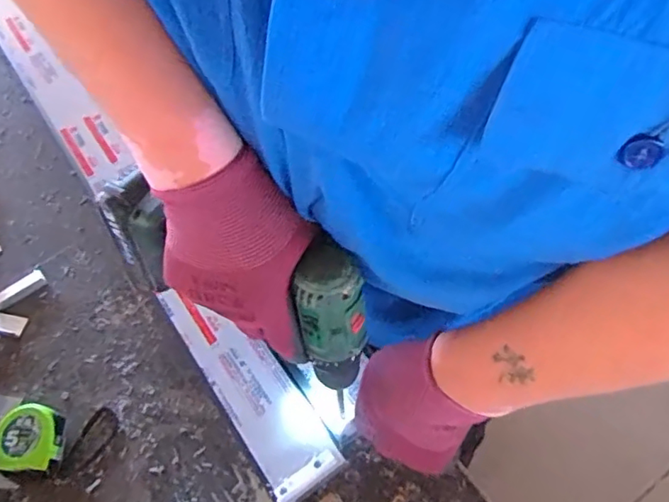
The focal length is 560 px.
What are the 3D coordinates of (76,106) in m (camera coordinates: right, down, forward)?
(-0.377, -0.211, 0.808)

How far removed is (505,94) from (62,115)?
0.774 meters

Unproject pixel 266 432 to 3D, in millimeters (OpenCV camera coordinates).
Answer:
(-69, 181, 556)

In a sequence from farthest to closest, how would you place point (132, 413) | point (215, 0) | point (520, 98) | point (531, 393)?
1. point (132, 413)
2. point (531, 393)
3. point (215, 0)
4. point (520, 98)

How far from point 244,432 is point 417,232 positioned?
0.333 meters

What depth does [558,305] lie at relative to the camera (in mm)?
345

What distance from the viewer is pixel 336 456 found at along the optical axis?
0.538 metres

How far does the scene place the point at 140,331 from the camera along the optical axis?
0.654m

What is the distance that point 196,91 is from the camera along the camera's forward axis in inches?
13.44

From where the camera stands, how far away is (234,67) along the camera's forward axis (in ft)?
0.962

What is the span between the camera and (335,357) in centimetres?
42.1

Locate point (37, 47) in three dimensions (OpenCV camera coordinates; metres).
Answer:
(-0.475, -0.327, 0.884)

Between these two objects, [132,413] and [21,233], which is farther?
[21,233]

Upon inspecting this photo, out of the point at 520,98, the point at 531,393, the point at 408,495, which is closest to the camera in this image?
the point at 520,98

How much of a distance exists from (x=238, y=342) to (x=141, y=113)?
327mm

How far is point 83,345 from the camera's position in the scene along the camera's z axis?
65.3 centimetres

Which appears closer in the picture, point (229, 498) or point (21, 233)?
point (229, 498)

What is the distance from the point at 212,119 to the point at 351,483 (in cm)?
39.1

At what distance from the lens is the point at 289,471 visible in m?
0.535

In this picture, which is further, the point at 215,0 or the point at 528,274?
the point at 528,274

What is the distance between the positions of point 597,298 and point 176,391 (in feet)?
1.499

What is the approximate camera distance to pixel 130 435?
59.6 cm

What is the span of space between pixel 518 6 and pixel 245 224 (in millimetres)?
227
